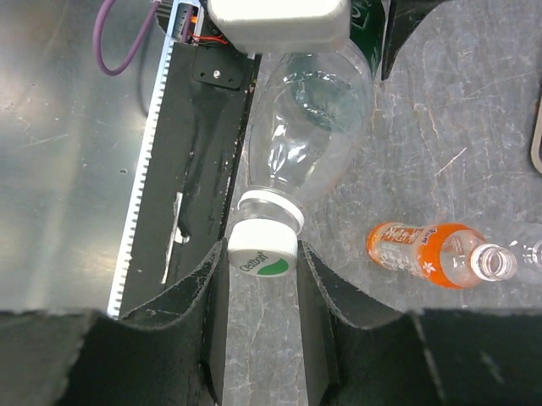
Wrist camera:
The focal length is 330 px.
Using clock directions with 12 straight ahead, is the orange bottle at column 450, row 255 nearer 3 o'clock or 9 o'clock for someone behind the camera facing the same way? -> 3 o'clock
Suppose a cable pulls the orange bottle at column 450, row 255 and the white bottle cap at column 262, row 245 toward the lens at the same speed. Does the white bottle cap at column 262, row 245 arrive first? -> yes
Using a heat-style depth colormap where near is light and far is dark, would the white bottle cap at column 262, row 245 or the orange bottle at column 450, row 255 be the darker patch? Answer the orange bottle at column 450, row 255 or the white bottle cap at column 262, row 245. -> the orange bottle
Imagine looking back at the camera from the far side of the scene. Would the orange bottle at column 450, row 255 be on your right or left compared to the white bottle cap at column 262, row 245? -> left
